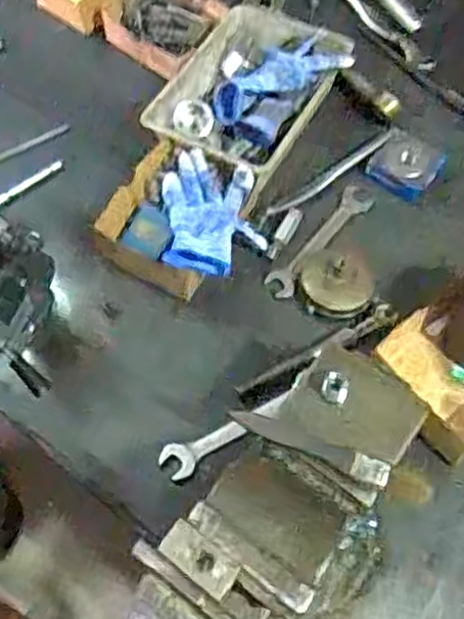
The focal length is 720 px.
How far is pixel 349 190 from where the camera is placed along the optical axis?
83.5 centimetres

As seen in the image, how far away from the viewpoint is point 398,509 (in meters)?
0.66

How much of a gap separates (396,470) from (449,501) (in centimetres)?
13.8

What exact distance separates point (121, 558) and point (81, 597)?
0.08 meters

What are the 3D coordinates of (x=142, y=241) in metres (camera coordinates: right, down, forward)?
(-0.094, -0.073, 0.753)

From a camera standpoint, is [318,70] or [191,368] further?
[318,70]

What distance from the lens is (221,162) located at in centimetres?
79.4

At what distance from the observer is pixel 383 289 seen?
746 mm

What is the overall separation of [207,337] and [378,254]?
20.4 cm

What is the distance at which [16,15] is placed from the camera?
1.03m

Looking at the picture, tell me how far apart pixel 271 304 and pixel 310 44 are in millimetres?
314

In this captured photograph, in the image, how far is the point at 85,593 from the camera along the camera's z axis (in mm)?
1169

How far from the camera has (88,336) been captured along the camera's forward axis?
0.75 m

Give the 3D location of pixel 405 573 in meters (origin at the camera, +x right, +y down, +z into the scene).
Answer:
(0.145, 0.218, 0.641)

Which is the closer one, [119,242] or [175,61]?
[119,242]

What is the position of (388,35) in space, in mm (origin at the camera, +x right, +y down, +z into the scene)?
(225, -392, 994)

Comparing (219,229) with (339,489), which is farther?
(219,229)

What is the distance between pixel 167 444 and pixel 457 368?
290mm

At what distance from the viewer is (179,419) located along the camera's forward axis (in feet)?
2.32

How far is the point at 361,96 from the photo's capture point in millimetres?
887

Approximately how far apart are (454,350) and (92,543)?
0.72 m

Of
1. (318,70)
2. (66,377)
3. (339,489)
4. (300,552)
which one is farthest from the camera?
(318,70)

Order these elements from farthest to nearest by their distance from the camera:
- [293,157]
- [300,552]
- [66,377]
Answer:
[293,157]
[66,377]
[300,552]
